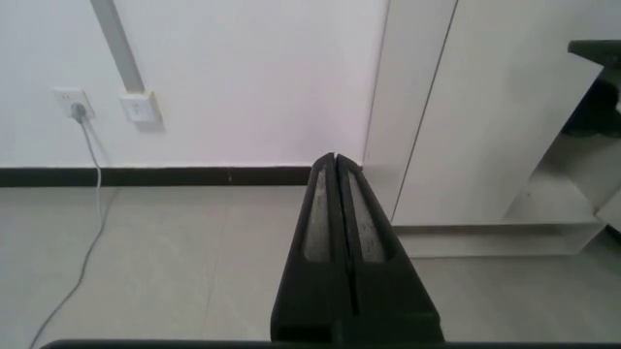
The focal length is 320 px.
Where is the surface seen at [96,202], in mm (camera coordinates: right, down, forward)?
(-497, 52, 738)

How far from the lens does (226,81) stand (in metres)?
0.62

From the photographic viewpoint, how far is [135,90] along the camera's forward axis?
23.87 inches

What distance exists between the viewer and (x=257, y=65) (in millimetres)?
599

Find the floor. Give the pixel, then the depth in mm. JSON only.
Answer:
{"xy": [175, 262], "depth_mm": 639}

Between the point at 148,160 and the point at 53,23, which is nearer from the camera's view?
the point at 53,23

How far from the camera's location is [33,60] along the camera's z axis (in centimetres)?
57.2

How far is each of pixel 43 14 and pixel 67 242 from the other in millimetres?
439

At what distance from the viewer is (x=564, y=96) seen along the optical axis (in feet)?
1.36

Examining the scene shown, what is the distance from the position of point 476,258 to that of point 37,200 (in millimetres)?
1013

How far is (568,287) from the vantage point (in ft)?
2.08

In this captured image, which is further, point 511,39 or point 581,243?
point 581,243

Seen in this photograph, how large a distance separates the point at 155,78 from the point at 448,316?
0.71 meters

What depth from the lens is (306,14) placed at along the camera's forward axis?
54.7 cm

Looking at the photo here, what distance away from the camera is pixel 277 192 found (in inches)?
30.58

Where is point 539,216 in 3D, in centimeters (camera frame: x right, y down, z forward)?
(44.8, 7.0, 59.9)

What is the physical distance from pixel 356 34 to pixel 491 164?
323 millimetres
